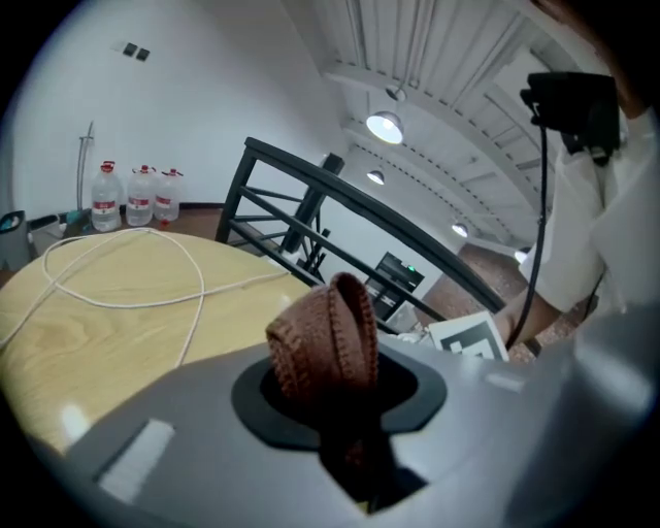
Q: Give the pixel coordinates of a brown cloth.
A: <325, 335>
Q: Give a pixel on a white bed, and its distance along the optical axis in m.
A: Not in this picture.
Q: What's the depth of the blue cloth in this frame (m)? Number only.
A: No blue cloth visible.
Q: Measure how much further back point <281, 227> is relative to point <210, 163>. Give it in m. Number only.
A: 1.34
